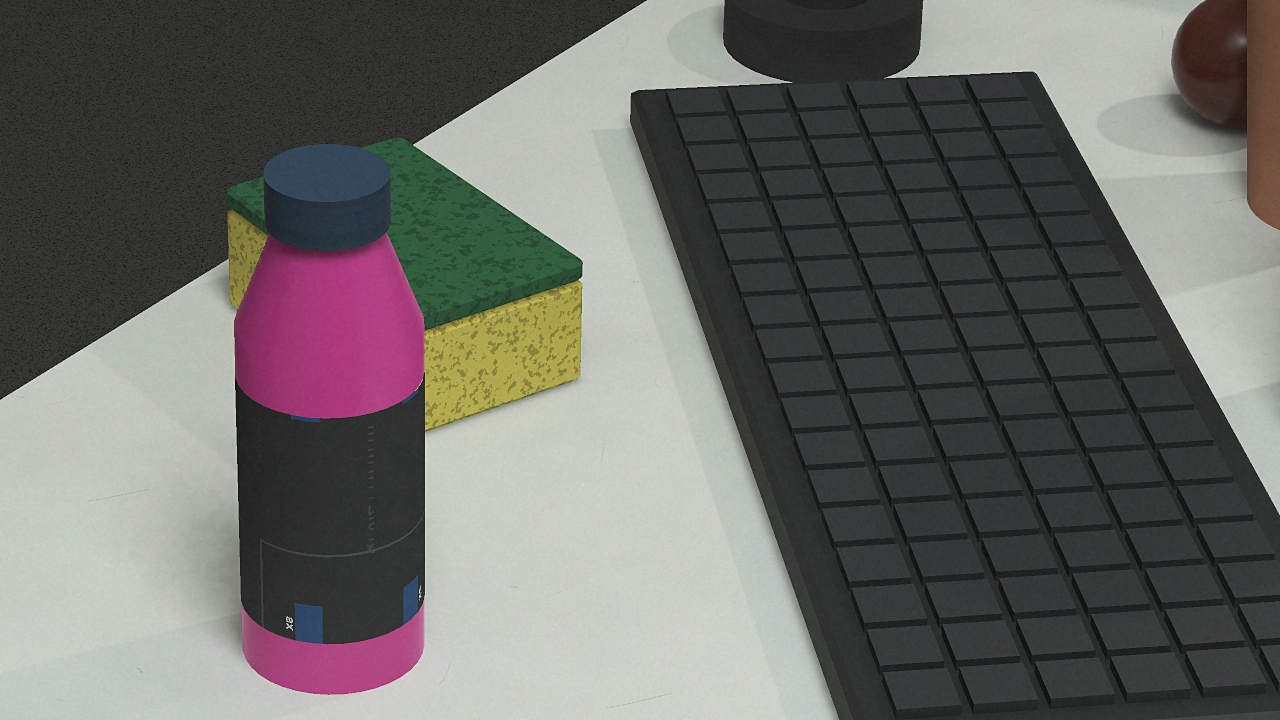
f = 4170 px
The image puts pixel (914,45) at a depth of 1348 millimeters.
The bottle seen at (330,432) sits 991 millimeters from the camera.
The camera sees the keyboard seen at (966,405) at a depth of 1126 millimeters.
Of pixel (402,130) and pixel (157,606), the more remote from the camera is pixel (402,130).
